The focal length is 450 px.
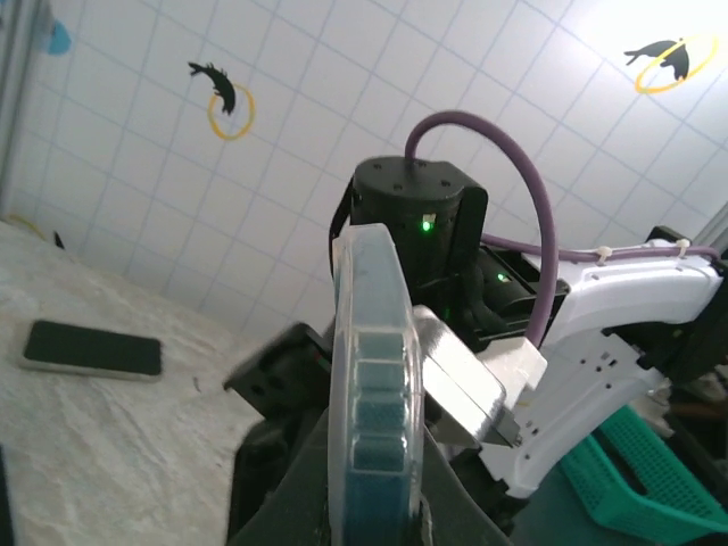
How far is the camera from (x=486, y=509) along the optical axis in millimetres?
463

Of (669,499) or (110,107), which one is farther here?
(669,499)

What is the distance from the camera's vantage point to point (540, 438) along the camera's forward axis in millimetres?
459

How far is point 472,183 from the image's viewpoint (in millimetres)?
239

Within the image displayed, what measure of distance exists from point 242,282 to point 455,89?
0.46 m

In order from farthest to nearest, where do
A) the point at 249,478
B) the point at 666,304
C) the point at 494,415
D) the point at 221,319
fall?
1. the point at 221,319
2. the point at 666,304
3. the point at 249,478
4. the point at 494,415

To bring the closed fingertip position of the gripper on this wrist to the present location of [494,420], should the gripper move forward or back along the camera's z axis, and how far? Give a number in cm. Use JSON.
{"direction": "forward", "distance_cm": 5.3}

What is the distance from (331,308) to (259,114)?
335mm

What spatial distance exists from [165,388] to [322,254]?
0.32 m

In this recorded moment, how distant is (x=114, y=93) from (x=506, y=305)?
651mm

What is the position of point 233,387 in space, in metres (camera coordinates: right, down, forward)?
(-0.061, 0.053, 0.209)

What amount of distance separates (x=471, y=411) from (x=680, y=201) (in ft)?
2.45

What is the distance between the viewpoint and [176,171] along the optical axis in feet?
2.26

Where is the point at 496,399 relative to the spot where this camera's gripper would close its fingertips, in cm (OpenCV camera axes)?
(4.4, 0.9, 5.5)

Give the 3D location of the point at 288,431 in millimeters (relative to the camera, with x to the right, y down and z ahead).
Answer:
(-31, 64, 183)

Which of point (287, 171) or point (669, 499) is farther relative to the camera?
point (669, 499)

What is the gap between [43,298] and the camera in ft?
1.86

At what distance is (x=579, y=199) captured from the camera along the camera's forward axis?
0.70m

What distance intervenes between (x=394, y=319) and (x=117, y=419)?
51.3 centimetres

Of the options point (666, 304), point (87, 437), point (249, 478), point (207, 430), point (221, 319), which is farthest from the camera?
point (221, 319)

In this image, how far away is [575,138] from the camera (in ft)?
2.18

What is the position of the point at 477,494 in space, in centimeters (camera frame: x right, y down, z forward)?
(12.2, 23.3, 47.2)

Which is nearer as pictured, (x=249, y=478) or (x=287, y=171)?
(x=249, y=478)

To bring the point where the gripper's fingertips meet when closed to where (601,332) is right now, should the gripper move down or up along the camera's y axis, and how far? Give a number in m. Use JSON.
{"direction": "down", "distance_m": 0.025}

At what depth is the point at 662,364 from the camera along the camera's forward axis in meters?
0.41

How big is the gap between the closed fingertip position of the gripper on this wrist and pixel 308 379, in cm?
9.3

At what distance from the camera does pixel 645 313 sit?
35.7 cm
